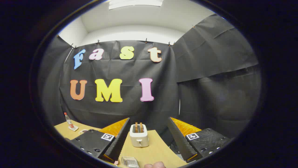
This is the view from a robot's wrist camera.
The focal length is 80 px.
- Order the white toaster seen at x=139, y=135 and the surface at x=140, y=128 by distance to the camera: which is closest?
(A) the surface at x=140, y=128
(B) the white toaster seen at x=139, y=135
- B
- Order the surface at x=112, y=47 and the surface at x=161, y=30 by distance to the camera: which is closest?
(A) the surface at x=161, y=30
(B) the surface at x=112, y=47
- B
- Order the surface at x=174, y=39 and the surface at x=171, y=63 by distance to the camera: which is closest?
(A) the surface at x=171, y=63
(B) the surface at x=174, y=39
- A
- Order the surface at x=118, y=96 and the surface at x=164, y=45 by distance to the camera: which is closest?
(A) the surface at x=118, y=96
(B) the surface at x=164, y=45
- A
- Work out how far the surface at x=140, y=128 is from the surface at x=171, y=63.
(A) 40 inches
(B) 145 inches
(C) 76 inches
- A
